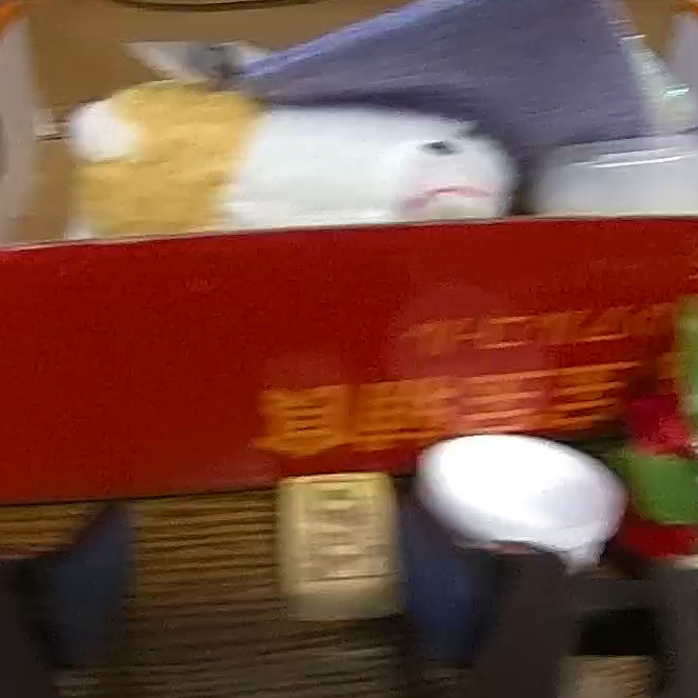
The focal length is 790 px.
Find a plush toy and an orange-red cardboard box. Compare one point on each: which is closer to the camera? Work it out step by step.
Plush toy: pixel (168, 157), depth: about 19.4 cm
Orange-red cardboard box: pixel (22, 361), depth: about 14.8 cm
Compare the depths: 14.8 < 19.4
Answer: orange-red cardboard box
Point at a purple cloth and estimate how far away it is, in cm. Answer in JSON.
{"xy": [520, 53], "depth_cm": 18.4}
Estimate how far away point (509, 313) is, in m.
0.152
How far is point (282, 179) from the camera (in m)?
0.193
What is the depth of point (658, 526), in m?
0.144
